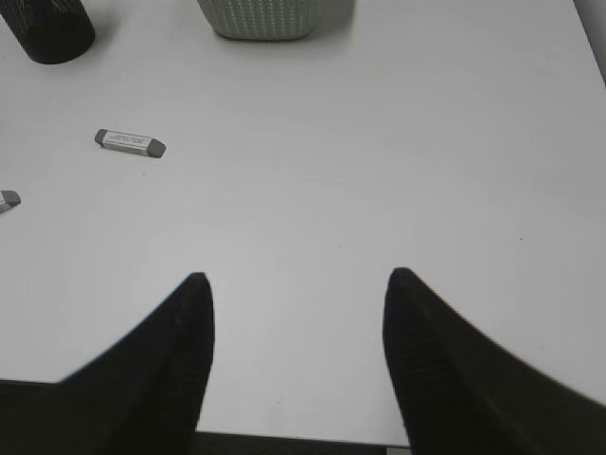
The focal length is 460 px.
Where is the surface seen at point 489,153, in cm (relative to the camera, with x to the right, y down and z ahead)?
(16.9, -5.2, 43.0)

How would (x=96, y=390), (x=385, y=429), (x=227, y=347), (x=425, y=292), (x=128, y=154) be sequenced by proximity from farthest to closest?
(x=128, y=154) → (x=227, y=347) → (x=385, y=429) → (x=425, y=292) → (x=96, y=390)

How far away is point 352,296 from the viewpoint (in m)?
0.364

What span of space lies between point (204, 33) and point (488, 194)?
354mm

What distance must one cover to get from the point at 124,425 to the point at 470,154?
41.5 cm

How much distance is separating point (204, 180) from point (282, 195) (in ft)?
0.246

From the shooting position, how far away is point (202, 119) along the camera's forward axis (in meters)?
0.465

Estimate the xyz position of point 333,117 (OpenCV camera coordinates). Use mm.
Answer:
(29, -92, 460)

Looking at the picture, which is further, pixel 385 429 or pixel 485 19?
pixel 485 19

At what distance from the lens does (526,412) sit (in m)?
0.063

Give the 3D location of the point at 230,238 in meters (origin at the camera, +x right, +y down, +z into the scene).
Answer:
(-0.063, 0.024, 0.395)

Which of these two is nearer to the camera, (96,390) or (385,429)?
(96,390)

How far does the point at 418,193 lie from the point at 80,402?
371 mm

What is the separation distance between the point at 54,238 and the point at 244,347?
19.5 cm

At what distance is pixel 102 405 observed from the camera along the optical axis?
0.066 m

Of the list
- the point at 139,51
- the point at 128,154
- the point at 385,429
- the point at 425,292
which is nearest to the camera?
the point at 425,292

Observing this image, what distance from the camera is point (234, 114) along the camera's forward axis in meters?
0.467

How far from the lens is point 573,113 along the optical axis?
17.70 inches

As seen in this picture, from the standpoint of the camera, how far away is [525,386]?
0.071 m

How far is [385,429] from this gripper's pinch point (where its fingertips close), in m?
0.237

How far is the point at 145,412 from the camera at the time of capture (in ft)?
0.234

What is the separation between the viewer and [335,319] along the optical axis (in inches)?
13.99

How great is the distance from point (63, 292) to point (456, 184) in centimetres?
34.2

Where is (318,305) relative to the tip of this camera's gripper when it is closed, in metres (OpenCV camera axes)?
(0.012, 0.049, 0.240)

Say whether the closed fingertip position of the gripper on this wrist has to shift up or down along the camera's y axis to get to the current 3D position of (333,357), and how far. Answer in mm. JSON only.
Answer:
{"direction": "down", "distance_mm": 83}

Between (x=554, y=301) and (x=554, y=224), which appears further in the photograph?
(x=554, y=224)

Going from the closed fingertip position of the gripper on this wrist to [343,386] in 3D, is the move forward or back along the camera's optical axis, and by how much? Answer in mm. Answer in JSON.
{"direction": "forward", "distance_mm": 210}
